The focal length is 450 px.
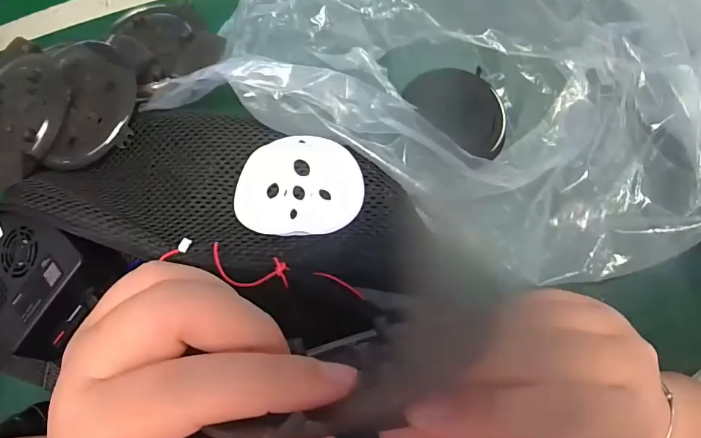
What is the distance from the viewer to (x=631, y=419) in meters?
0.101

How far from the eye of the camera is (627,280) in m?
0.281

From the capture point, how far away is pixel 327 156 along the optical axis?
23.2 centimetres

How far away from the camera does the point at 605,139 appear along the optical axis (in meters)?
0.269

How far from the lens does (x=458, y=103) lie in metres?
0.267

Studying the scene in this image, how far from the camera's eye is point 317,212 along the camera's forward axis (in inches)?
8.77

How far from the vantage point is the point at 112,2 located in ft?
0.975

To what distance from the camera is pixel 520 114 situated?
0.300 m

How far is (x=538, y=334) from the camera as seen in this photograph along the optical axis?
0.119 metres
